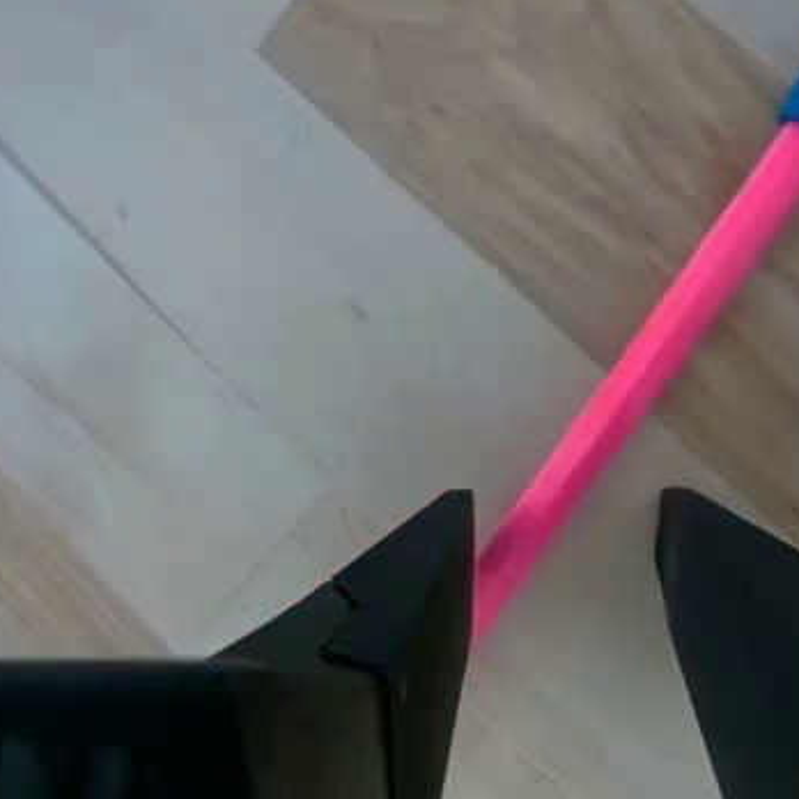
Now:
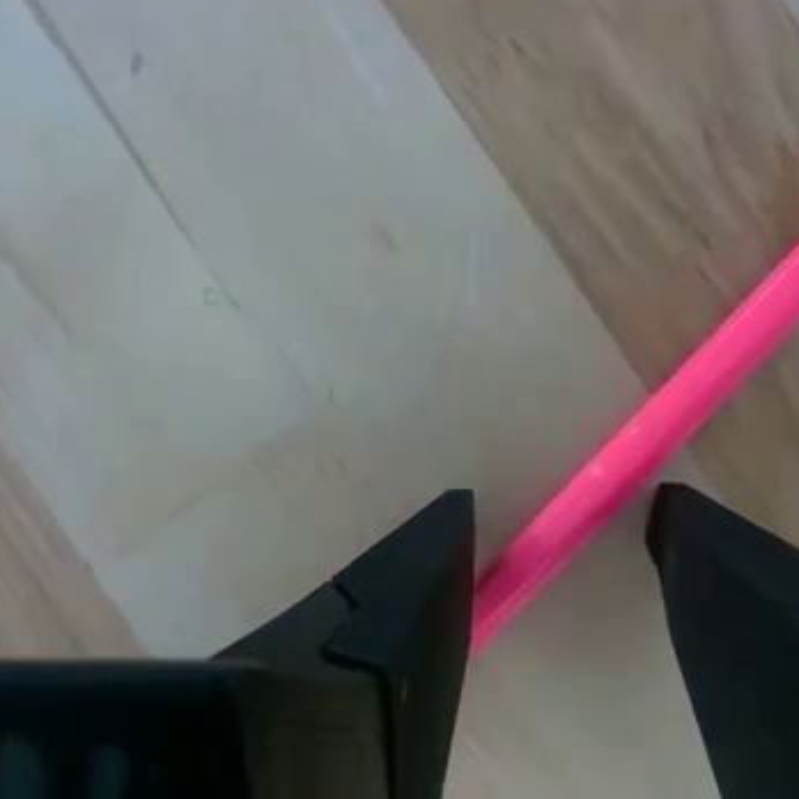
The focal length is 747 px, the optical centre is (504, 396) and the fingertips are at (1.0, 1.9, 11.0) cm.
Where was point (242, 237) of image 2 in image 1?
[240, 341]
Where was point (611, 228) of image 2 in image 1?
[556, 246]
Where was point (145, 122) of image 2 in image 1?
[141, 261]
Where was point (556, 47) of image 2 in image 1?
[469, 95]
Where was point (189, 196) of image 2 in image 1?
[189, 316]
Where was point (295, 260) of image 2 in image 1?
[288, 350]
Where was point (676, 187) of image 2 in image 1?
[610, 193]
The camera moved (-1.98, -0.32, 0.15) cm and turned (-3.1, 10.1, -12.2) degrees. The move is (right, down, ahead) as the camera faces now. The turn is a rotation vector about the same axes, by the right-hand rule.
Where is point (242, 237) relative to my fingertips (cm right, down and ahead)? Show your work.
Same point in image 1: (240, 341)
Lens distortion: small
With the camera's turn undone = (240, 341) rotated by (3.1, -10.1, 12.2) degrees = (103, 220)
Shift in x = 103 - 242 = -139 px
Pixels from centre = 103 - 504 = -401 px
Depth = (focal length × move right - pixels from centre × move ahead) / shift = (747 × (-1.98) - (-401) × 0.15) / (-139) = (-1479.06 - (-60.15)) / (-139) = -1418.91 / (-139) = 10.2 cm
Right of the camera = (x - centre x) × depth / focal length = (242 - 504) × 10.2 / 747 = -3.6 cm
Down from the camera = (y - centre y) × depth / focal length = (237 - 396) × 10.2 / 747 = -2.2 cm
Offset = (right, down, depth) - fingertips = (-3.6, -2.2, 10.2) - (1.0, 1.9, 11.0) = (-4.6, -4.1, -0.8) cm
Would closing now pinch that exact spot? no
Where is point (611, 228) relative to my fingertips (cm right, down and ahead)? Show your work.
Same point in image 1: (556, 246)
Lens distortion: small
With the camera's turn undone = (556, 246) rotated by (3.1, -10.1, 12.2) degrees = (460, 204)
Shift in x = 460 - 611 = -151 px
Pixels from centre = 460 - 504 = -44 px
Depth = (focal length × move right - pixels from centre × move ahead) / shift = (747 × (-1.98) - (-44) × 0.15) / (-151) = (-1479.06 - (-6.6)) / (-151) = -1472.46 / (-151) = 9.8 cm
Right of the camera = (x - centre x) × depth / focal length = (611 - 504) × 9.8 / 747 = 1.4 cm
Down from the camera = (y - centre y) × depth / focal length = (228 - 396) × 9.8 / 747 = -2.2 cm
Offset = (right, down, depth) - fingertips = (1.4, -2.2, 9.8) - (1.0, 1.9, 11.0) = (0.4, -4.1, -1.2) cm
Would closing now pinch that exact spot? no
